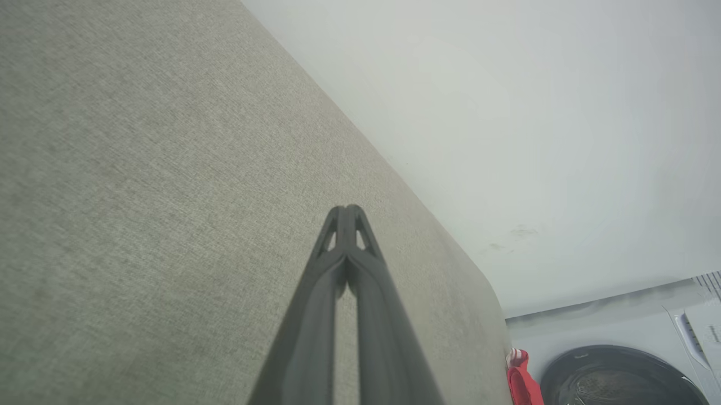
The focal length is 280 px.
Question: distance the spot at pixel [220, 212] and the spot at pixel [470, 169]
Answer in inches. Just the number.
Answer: 25.8

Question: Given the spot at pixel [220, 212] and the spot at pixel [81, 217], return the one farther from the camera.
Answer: spot at pixel [220, 212]

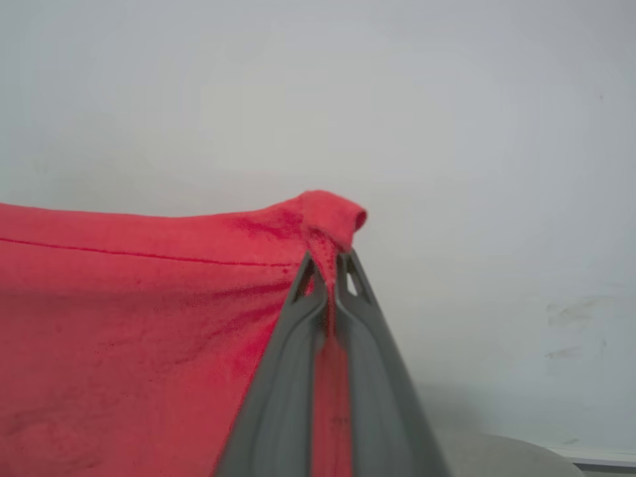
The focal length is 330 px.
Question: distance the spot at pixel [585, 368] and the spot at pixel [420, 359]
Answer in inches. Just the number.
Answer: 11.0

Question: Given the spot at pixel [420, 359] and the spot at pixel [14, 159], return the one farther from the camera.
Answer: spot at pixel [420, 359]

